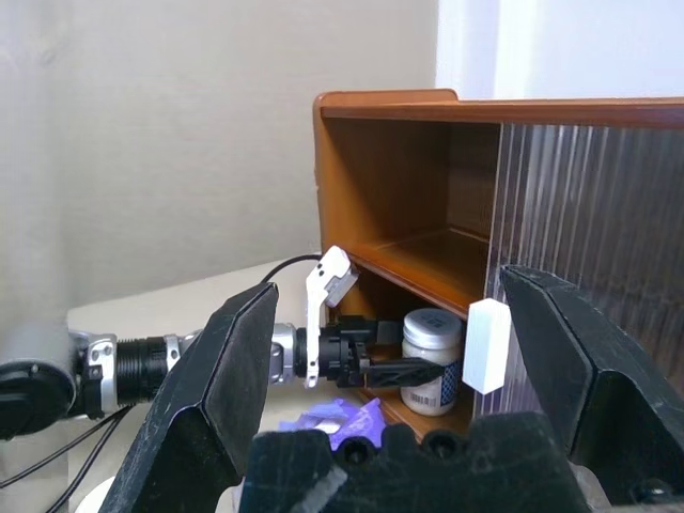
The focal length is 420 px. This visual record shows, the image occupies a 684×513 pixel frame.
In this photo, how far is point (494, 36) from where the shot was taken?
2.596 feet

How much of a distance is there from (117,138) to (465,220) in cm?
59.0

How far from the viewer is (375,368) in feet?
1.18

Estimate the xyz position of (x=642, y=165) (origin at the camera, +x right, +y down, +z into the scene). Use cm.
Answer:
(14.3, -4.4, 19.3)

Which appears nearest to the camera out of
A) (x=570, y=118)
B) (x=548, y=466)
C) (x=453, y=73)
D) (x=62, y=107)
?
(x=548, y=466)

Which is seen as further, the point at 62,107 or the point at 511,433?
the point at 62,107

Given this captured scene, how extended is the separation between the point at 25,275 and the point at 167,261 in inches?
8.95

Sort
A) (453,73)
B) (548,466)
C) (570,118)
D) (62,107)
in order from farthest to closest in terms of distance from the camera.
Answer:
(453,73) > (62,107) > (570,118) > (548,466)

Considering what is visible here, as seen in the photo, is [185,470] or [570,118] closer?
[185,470]

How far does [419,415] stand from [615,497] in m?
0.33

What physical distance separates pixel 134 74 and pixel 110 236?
0.28 metres

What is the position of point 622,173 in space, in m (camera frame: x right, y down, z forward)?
(0.139, -0.042, 0.201)

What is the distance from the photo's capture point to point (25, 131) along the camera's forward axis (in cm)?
64.9

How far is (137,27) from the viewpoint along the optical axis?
67.6 cm

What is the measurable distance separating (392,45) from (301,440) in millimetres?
958

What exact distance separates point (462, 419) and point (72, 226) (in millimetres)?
690

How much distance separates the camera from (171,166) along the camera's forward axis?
0.76 metres

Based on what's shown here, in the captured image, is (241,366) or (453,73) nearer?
(241,366)

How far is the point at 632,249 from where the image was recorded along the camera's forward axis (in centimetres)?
20.4

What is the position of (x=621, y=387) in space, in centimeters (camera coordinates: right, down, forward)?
(4.5, 2.0, 6.6)

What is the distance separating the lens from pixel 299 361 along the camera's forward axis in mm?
367

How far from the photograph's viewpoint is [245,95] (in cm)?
77.8

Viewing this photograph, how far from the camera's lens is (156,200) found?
0.76 meters
